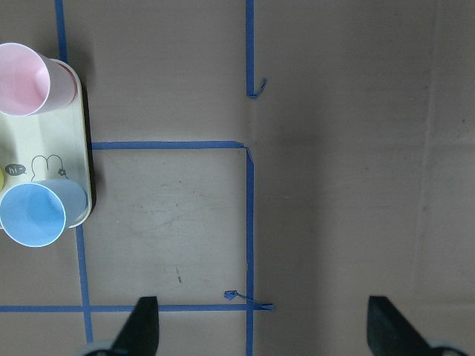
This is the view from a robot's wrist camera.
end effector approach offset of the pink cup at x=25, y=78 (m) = 0.292
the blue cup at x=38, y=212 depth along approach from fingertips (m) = 0.286
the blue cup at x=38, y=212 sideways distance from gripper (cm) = left 27.7
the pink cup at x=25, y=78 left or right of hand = left
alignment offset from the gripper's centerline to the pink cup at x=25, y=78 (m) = left 0.286 and up 0.154
